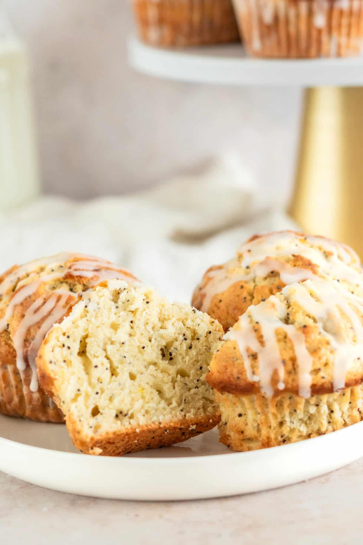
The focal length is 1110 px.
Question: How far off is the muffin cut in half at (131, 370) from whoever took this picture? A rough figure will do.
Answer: Around 44 centimeters

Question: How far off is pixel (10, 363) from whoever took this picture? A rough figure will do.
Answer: Around 48 centimeters

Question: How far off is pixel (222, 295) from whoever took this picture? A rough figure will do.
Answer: Around 49 centimeters

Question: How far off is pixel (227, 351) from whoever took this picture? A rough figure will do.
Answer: Around 42 centimeters

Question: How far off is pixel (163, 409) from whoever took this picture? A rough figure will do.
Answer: Around 44 centimeters

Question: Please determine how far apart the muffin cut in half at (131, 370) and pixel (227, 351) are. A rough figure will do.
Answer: Around 4 centimeters

